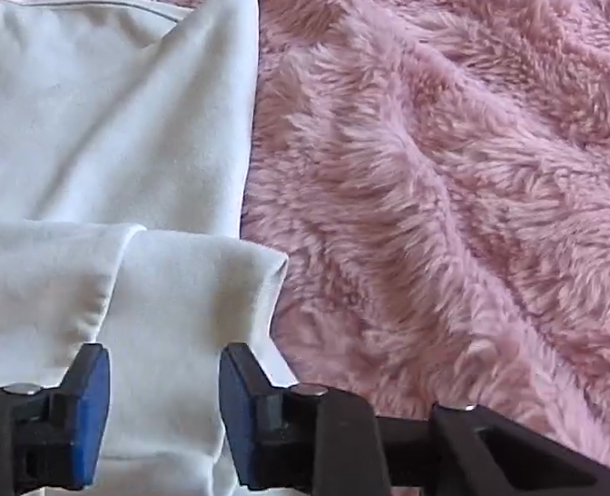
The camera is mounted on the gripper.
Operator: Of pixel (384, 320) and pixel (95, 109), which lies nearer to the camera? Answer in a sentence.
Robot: Pixel (384, 320) is closer to the camera.
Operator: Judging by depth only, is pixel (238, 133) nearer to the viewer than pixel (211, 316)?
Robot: no
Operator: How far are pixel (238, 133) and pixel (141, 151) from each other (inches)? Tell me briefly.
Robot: roughly 1.7 inches
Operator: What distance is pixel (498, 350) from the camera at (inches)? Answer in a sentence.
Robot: The camera is 7.5 inches from pixel (498, 350).
